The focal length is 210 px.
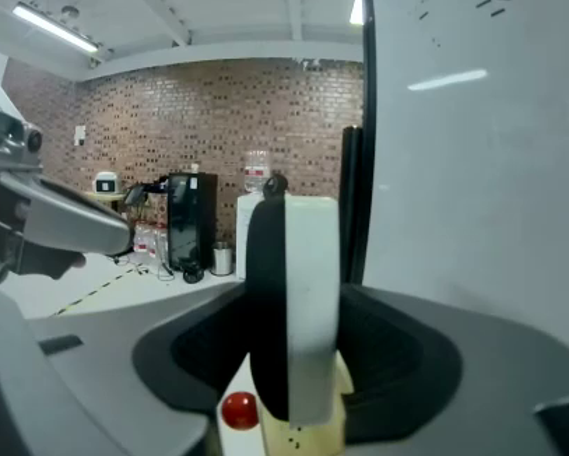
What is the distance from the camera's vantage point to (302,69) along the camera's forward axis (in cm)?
195.0

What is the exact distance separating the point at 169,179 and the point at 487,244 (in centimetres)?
233.9

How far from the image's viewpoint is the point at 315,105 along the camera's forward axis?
2046mm

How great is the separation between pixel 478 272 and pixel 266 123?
2.39 meters

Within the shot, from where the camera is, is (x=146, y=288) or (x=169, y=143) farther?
(x=169, y=143)

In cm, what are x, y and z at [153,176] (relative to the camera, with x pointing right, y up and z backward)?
(-170.1, 58.4, -244.2)

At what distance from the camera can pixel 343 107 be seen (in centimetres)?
202.2

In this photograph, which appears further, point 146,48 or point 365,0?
point 146,48

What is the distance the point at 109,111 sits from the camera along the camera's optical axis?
230.4 centimetres

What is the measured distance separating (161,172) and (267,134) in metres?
1.44

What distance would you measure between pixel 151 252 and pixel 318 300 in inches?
99.01

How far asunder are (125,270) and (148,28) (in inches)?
118.16

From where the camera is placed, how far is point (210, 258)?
232.7 centimetres

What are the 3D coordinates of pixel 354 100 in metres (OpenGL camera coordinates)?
(0.789, 1.412, -1.990)

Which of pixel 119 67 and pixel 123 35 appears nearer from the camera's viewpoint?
pixel 123 35

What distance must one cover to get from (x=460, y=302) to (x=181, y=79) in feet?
10.17

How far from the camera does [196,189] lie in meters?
1.99

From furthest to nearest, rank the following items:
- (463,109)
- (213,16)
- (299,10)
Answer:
(213,16), (299,10), (463,109)

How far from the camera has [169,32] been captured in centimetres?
168.9

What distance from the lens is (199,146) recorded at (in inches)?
89.96

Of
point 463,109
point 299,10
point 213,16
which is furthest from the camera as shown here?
point 213,16

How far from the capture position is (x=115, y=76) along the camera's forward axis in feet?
7.12

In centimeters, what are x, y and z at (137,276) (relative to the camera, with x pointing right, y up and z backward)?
(-146.0, -54.0, -195.4)
